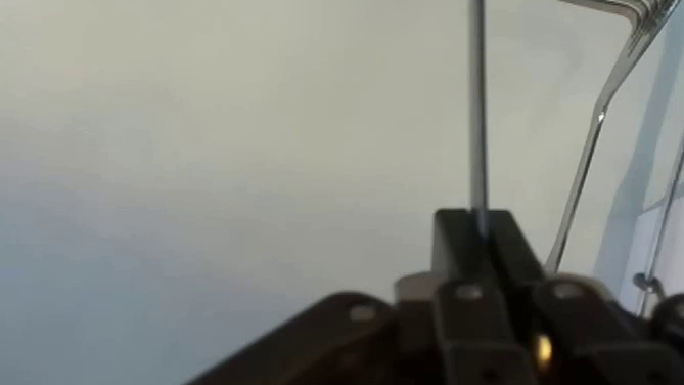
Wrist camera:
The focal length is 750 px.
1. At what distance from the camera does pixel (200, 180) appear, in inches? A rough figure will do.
20 in
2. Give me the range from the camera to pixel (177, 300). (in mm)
500 mm
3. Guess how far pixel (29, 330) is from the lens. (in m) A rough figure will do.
0.50 m
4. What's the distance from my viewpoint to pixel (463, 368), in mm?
100 mm
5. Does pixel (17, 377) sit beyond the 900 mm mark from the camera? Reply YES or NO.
NO
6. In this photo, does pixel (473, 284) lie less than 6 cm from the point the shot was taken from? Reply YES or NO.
NO
